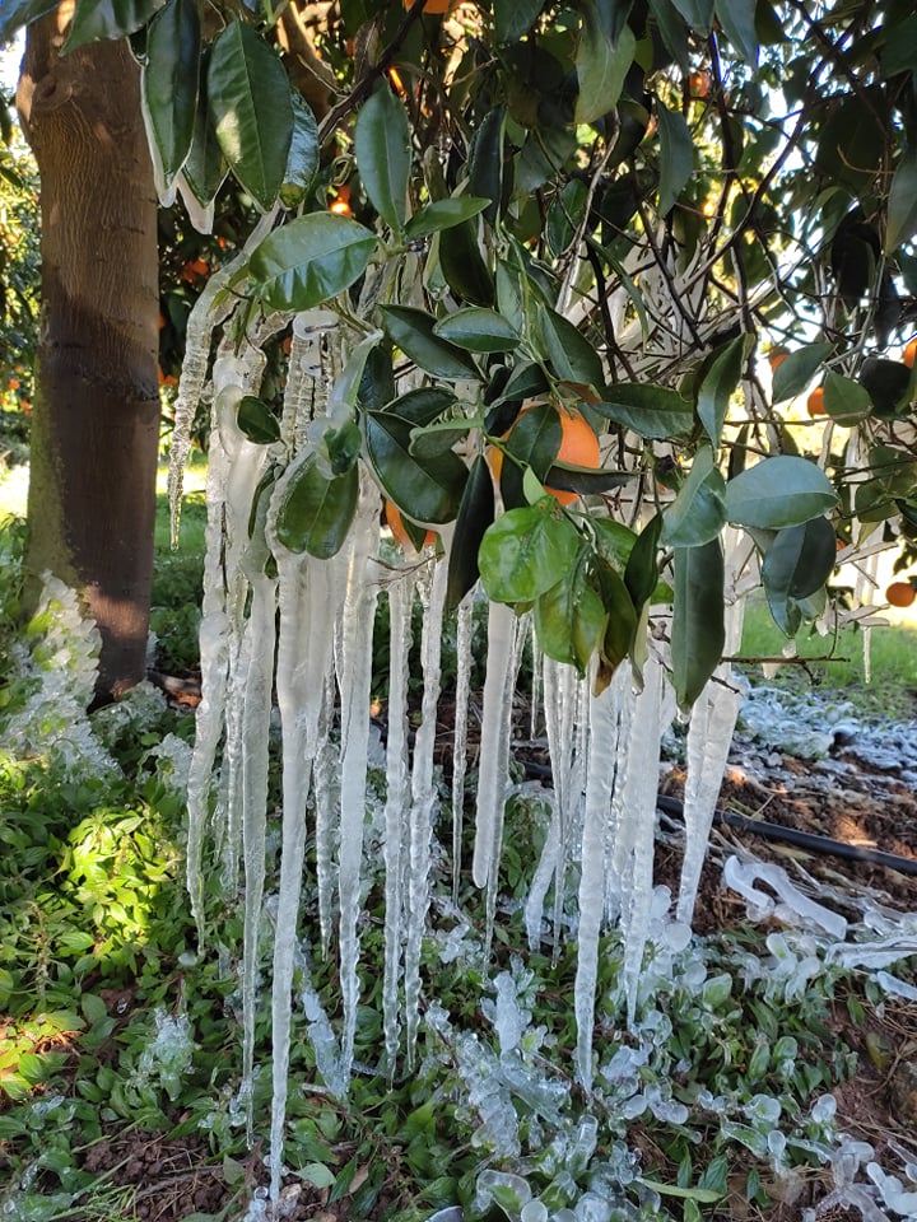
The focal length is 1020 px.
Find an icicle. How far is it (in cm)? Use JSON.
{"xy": [355, 746], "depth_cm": 77.4}
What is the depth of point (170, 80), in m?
0.527
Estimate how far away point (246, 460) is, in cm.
68.1
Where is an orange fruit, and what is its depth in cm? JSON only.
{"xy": [567, 449], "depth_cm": 60.7}
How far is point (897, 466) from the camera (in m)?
0.864
